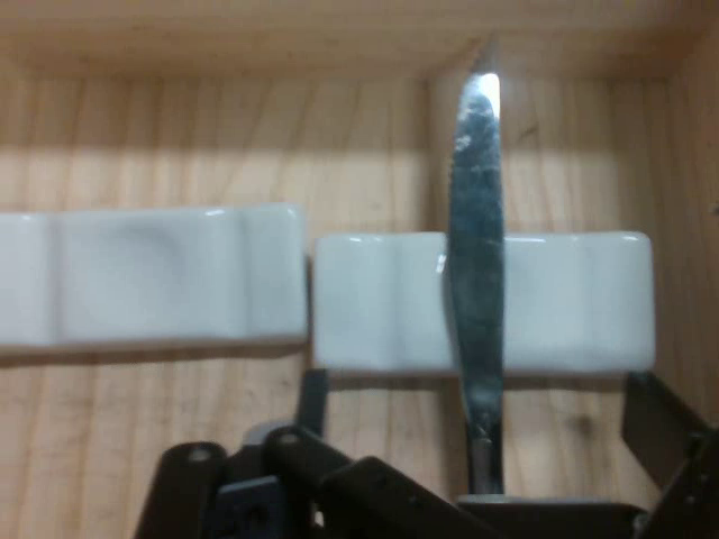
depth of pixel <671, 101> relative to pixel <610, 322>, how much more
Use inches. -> 1.3
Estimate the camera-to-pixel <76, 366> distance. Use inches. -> 8.6
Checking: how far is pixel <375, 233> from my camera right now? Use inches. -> 9.0
